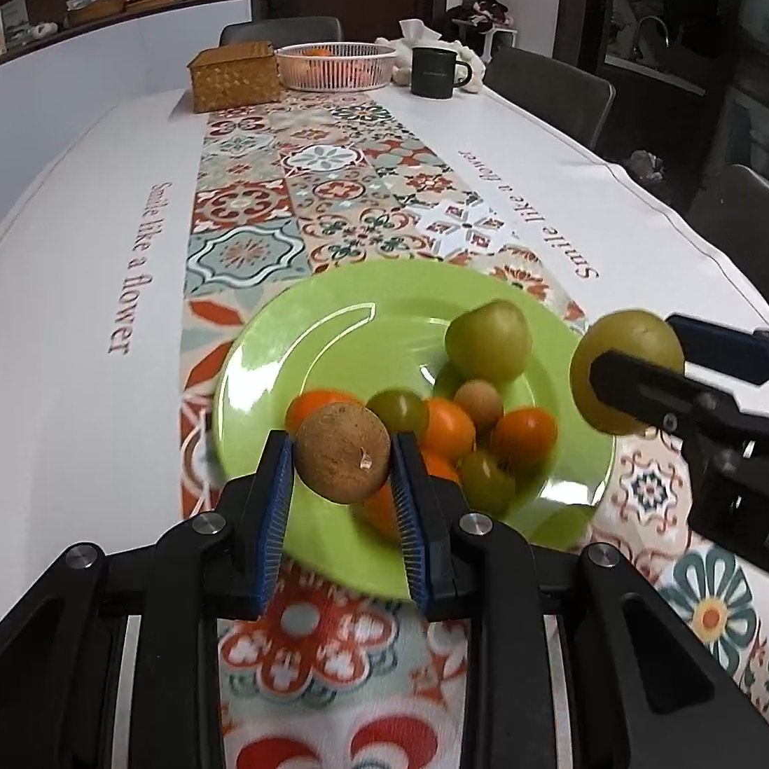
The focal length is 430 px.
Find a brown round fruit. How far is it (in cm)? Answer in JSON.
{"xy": [342, 453], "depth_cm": 10.7}
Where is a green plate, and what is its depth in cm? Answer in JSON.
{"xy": [317, 341], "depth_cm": 26.1}
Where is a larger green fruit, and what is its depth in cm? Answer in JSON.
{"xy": [488, 341], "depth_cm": 21.3}
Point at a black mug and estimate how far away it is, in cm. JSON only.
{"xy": [436, 68], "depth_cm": 67.9}
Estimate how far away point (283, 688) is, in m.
0.13
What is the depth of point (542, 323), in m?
0.26
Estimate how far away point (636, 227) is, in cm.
39.7
